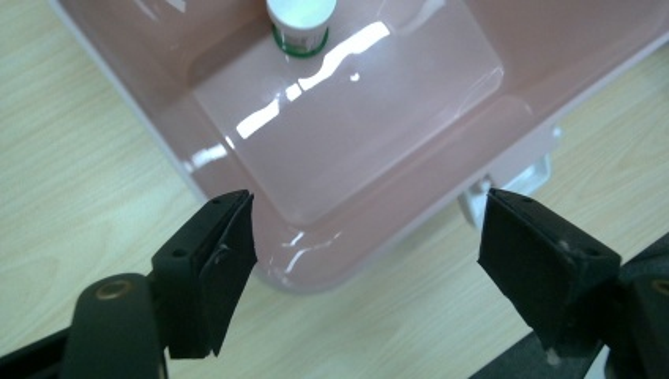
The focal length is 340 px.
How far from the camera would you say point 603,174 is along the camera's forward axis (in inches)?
11.11

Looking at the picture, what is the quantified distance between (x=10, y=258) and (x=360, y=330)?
0.249 metres

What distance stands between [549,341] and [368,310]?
200 millimetres

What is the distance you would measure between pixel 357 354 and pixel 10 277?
0.249 metres

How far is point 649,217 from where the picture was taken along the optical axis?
290mm

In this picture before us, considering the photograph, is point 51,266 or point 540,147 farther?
point 51,266

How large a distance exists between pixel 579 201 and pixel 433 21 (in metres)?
0.189

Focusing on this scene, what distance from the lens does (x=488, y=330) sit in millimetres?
278

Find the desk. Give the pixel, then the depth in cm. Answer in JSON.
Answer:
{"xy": [70, 135], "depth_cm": 22.9}

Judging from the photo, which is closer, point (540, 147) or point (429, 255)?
point (540, 147)

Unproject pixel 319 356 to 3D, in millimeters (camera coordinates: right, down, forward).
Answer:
(-12, 127, 261)

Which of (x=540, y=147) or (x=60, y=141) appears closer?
(x=540, y=147)

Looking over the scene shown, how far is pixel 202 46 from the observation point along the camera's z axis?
0.235 meters

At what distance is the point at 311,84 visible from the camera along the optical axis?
247mm

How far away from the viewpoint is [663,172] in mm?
290

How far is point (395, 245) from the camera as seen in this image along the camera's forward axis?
0.264 meters

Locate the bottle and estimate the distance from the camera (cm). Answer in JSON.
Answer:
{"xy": [300, 24], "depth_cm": 18.9}

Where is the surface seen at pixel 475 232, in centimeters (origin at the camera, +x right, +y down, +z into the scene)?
(11.1, 3.4, 27.0)

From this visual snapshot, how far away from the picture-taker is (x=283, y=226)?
0.819 feet
